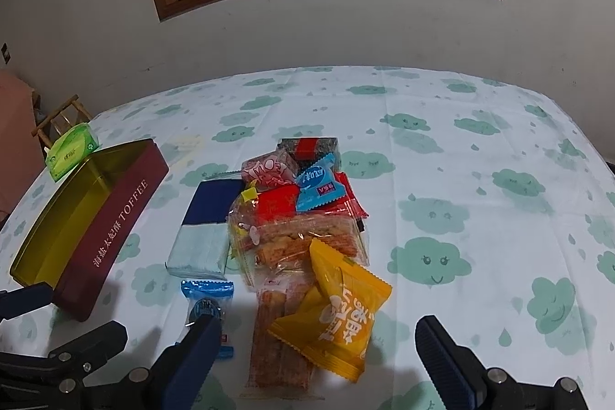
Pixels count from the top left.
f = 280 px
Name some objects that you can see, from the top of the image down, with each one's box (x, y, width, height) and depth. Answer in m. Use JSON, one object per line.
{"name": "clear plastic snack package", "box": [241, 149, 58, 42], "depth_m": 0.244}
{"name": "blue snack packet", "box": [296, 153, 50, 59], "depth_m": 0.225}
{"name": "red snack packet", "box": [256, 172, 112, 51], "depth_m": 0.247}
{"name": "clear plastic snack package", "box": [229, 209, 140, 80], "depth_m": 0.199}
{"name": "yellow snack packet", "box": [268, 239, 124, 143], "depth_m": 0.150}
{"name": "clear plastic snack package", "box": [240, 272, 81, 127], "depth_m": 0.156}
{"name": "clear plastic snack package", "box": [178, 280, 56, 79], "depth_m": 0.199}

